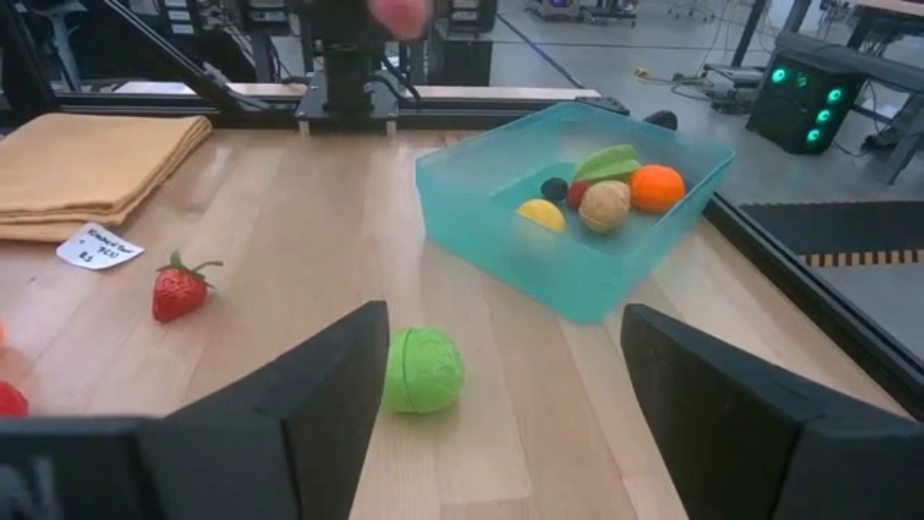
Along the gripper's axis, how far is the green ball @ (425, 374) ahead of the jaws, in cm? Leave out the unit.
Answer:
11.7
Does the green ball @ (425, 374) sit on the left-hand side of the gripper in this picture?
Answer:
Yes.
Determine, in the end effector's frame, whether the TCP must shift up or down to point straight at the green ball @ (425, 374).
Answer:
down
